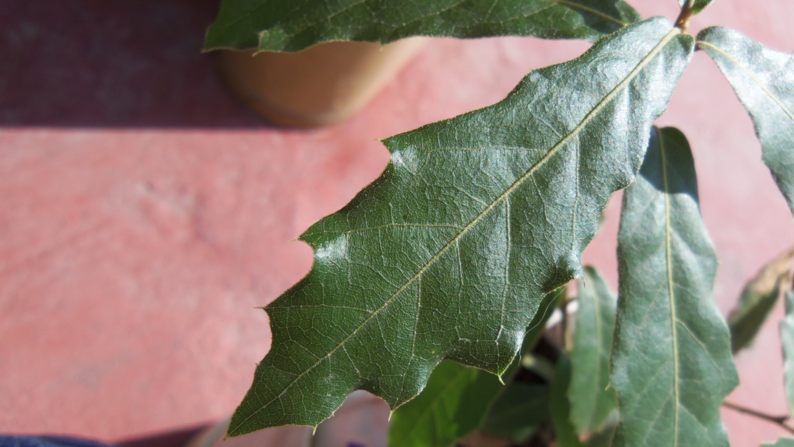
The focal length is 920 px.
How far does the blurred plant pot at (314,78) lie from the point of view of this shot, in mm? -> Around 681 mm.
